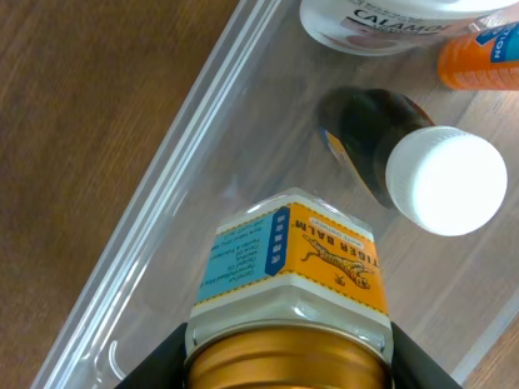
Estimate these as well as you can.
### The white cap at x=447, y=169: which way does the gold-lidded jar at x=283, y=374 have to move to get there, right or left?
right

### For reaching the gold-lidded jar, does the white cap at x=447, y=169 go up or down in the picture?
down

### Suppose the gold-lidded jar doesn't move. Would the white cap at x=447, y=169 have to travel farther from the camera or closer to the camera to reach it?
closer

